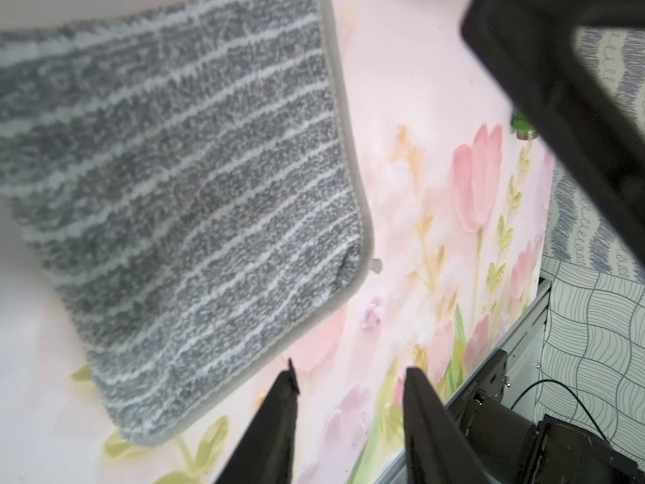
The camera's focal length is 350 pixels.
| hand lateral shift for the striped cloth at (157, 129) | Left: 59 millimetres |
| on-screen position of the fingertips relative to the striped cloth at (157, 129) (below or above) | Below |
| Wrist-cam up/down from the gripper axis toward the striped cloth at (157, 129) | Up |
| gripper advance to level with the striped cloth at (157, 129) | 41 millimetres |
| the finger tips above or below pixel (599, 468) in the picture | Above |
